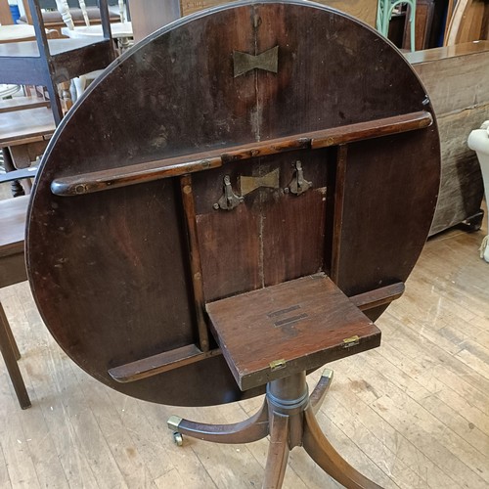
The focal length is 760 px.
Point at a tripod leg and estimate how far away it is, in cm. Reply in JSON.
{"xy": [225, 430], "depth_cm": 218.7}
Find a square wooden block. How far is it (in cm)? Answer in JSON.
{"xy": [288, 329], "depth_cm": 163.4}
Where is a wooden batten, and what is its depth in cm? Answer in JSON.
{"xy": [236, 155], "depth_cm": 147.6}
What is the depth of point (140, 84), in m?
1.40
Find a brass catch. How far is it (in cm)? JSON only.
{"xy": [228, 198], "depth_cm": 156.5}
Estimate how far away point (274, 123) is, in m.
1.53
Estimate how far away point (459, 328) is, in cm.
275.7
